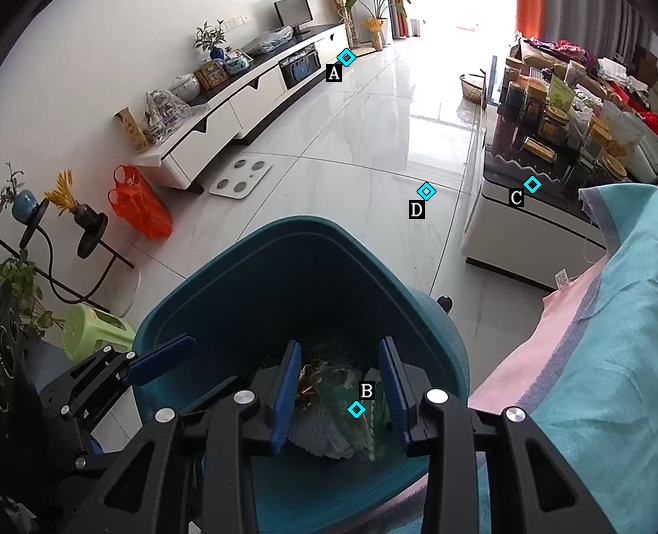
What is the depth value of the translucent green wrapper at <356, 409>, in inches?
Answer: 9.4 in
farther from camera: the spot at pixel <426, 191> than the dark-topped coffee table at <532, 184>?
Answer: Yes
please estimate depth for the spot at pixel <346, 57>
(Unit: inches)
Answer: 78.0 in
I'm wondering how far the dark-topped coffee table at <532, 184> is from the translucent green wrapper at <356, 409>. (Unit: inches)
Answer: 24.7 in
